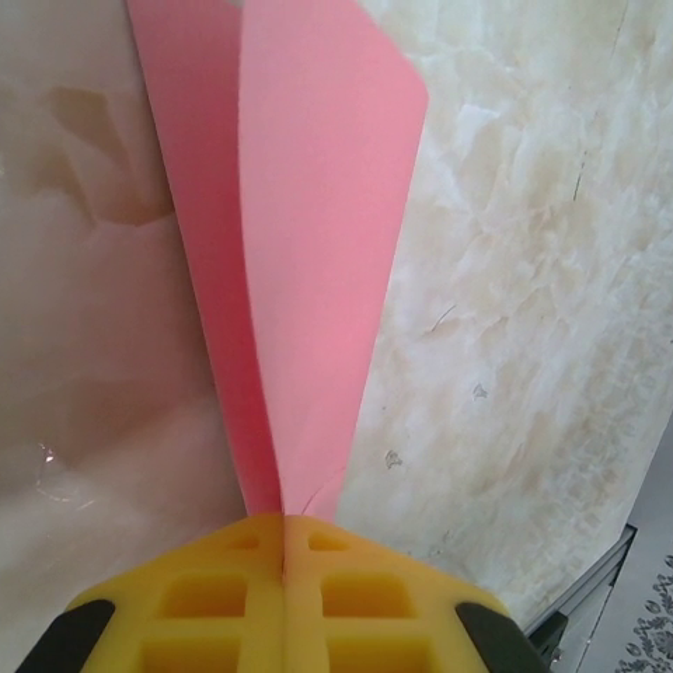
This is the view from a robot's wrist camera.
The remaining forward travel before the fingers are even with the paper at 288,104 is 1.7in.
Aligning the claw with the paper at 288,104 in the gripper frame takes 0.0in right and 2.6in up.
